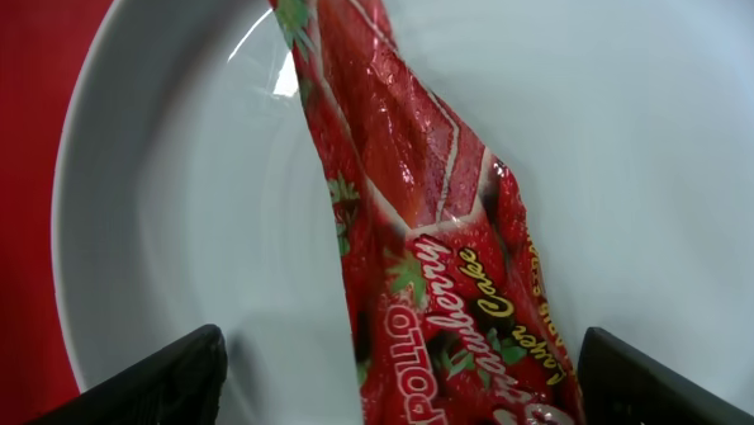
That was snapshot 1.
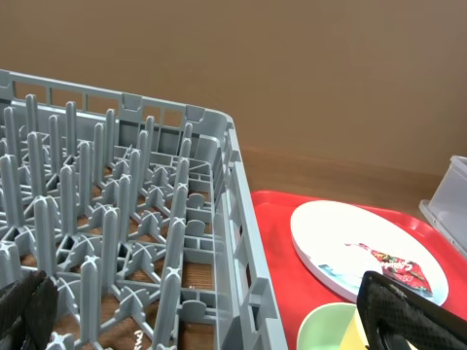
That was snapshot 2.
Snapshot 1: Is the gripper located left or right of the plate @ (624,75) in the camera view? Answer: left
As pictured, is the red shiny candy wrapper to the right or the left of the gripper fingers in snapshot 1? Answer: right
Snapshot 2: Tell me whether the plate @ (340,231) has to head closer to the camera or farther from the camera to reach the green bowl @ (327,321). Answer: closer
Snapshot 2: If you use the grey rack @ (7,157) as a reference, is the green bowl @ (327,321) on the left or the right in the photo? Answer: right
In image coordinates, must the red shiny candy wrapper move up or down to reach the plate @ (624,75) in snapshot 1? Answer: up
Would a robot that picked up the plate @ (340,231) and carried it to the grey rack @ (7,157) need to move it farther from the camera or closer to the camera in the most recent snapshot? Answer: closer
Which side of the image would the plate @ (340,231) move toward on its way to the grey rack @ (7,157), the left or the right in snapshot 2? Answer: left
